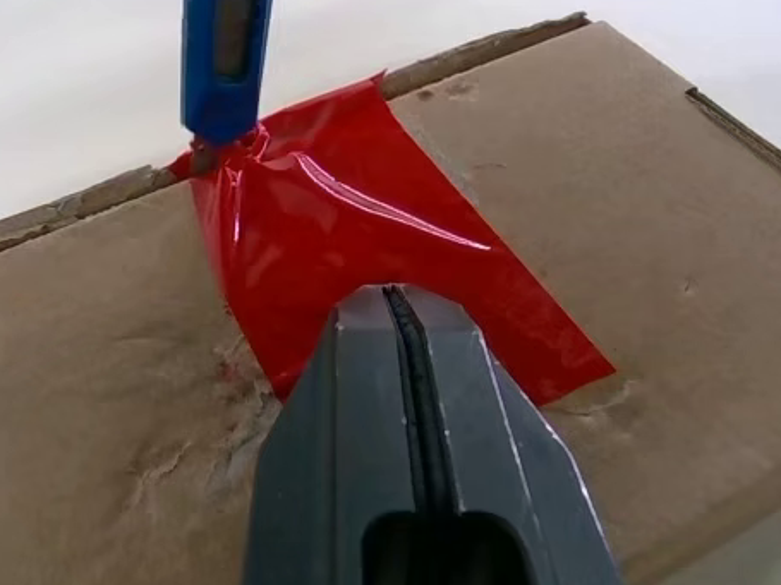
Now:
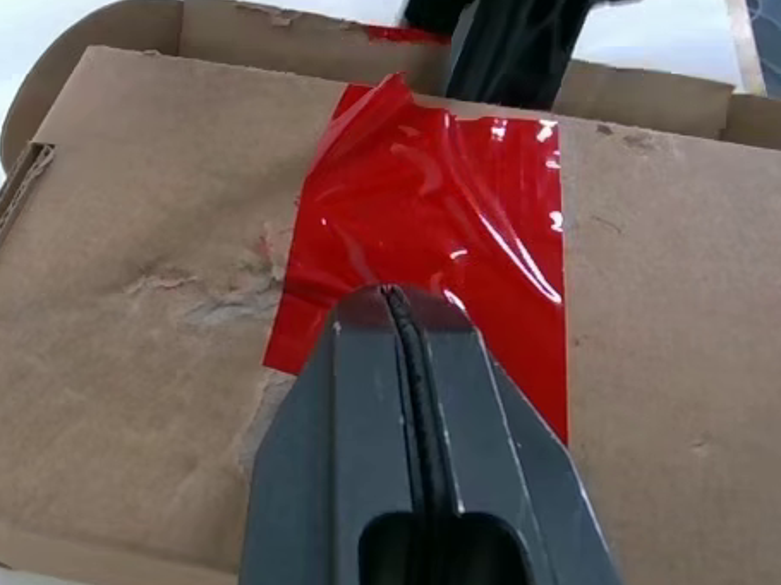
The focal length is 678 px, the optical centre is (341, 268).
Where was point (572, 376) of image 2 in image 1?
moved
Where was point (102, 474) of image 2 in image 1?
out of view
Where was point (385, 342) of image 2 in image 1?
on the gripper
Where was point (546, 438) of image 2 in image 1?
on the gripper
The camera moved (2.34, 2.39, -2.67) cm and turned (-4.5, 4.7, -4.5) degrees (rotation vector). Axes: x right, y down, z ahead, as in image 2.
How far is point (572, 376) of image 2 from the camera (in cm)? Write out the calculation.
Same point in image 1: it moved, so can't triangulate
Depth by eye: about 10.6 cm
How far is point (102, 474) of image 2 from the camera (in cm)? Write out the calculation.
Same point in image 1: out of view, so can't triangulate
Depth by eye: about 9.6 cm
